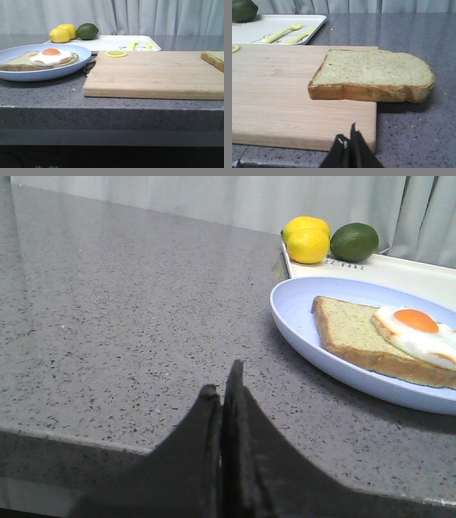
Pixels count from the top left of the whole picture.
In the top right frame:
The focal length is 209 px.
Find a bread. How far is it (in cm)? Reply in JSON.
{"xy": [374, 75], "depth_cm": 25.1}
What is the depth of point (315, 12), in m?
0.74
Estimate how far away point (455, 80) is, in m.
0.30
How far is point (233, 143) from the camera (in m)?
0.21
